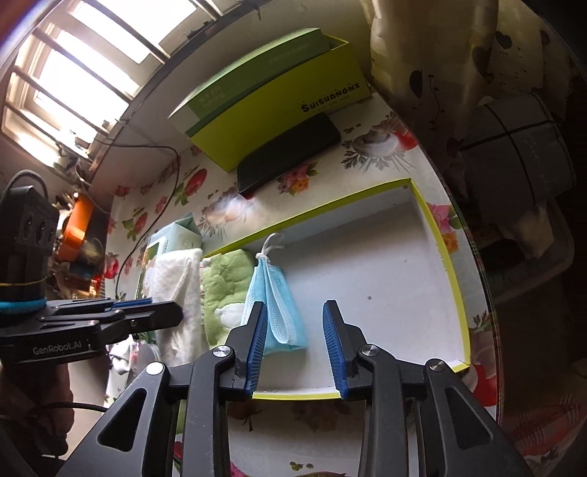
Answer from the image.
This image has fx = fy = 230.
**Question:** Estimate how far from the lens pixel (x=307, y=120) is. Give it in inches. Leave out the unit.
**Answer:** 11.7

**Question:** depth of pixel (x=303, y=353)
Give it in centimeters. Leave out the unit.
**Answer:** 18.7

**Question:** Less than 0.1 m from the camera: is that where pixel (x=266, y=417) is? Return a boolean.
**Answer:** False

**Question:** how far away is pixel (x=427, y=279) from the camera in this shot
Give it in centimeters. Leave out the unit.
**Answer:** 15.7

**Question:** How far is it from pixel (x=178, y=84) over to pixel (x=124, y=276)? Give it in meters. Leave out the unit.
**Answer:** 0.486

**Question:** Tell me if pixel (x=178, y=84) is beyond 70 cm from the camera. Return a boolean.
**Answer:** False

